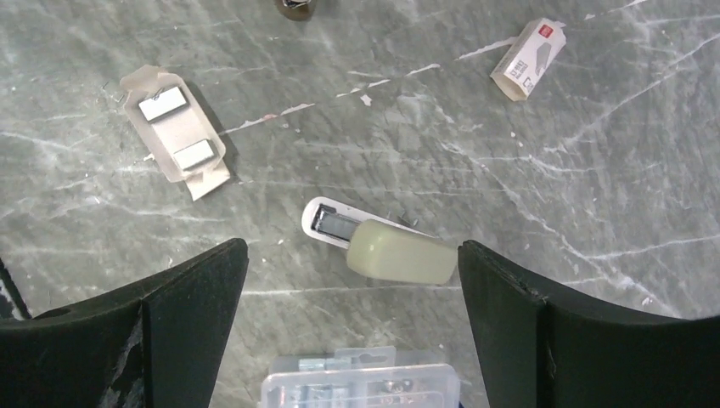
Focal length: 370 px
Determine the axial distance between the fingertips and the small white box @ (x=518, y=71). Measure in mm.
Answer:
164 mm
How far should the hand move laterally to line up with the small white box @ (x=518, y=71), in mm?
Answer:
Right: 116 mm
